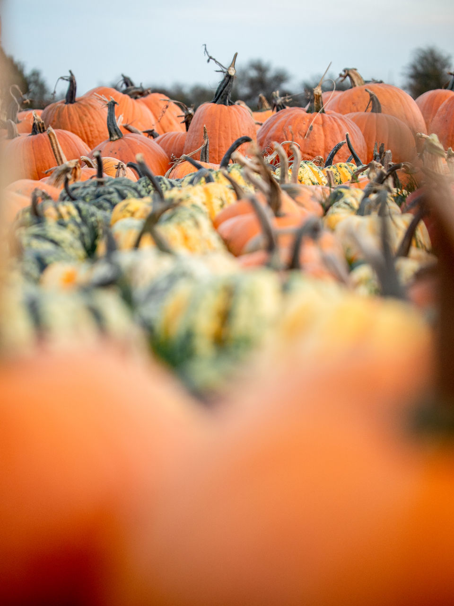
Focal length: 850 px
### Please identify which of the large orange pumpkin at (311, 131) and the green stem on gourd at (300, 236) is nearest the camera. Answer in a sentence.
That would be the green stem on gourd.

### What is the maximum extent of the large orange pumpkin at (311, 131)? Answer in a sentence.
My estimate is 0.30 metres.

